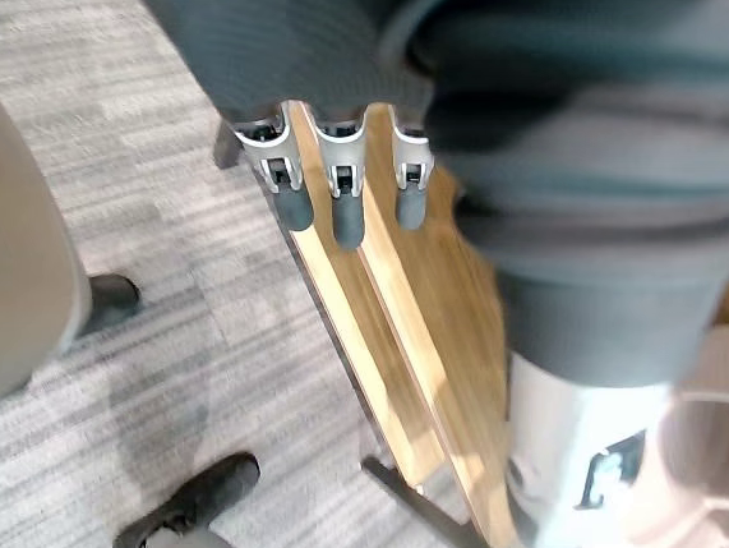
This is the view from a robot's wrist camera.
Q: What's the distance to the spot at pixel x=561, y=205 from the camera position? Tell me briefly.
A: About 48 millimeters from the camera.
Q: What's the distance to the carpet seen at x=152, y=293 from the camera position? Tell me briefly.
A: About 501 millimeters from the camera.
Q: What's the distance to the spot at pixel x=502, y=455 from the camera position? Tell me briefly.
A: About 368 millimeters from the camera.
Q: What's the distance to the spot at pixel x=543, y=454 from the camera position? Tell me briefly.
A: About 70 millimeters from the camera.
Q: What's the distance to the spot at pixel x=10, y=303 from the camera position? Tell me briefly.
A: About 176 millimeters from the camera.
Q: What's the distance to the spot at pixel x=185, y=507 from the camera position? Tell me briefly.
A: About 474 millimeters from the camera.
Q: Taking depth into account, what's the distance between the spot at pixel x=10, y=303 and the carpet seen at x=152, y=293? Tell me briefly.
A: The distance is about 344 millimeters.
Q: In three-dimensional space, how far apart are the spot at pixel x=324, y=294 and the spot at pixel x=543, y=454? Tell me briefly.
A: Best guess: 437 millimeters.
